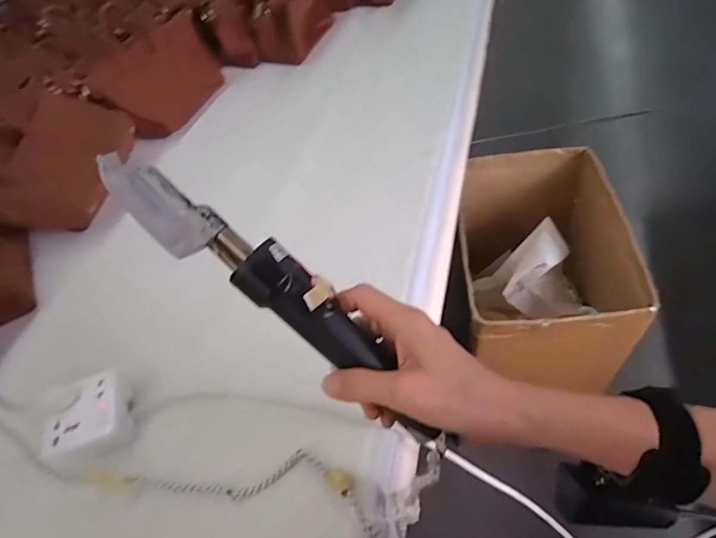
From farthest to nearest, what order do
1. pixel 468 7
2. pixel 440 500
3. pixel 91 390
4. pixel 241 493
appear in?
1. pixel 468 7
2. pixel 440 500
3. pixel 91 390
4. pixel 241 493

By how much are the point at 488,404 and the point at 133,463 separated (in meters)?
0.447

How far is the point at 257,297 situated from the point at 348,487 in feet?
0.972

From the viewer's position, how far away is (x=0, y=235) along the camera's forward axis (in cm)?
75.7

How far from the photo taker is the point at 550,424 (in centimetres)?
25.3

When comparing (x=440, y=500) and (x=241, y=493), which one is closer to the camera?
(x=241, y=493)

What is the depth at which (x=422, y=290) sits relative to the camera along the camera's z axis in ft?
2.268

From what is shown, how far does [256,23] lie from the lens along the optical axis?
106.4 centimetres

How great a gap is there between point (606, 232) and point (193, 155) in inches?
34.60

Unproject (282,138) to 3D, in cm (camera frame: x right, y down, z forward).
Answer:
(-16.8, -29.0, 100.1)

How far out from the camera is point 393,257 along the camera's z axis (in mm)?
705

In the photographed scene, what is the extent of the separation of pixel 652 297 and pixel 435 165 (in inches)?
16.66

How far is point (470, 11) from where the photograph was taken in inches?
53.21

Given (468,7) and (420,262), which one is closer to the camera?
(420,262)

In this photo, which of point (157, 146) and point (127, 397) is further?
point (157, 146)

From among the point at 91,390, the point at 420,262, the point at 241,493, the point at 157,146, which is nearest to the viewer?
the point at 241,493

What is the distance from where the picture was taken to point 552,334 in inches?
32.82

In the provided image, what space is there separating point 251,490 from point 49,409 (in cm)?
26.6

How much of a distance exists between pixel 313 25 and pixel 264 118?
0.340 metres

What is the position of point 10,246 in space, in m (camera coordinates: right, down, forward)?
(-0.591, -0.039, 0.763)

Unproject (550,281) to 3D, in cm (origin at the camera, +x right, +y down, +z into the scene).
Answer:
(42.2, 2.8, 98.4)

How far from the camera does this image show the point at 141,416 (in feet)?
1.832

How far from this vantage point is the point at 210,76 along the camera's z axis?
1.044m
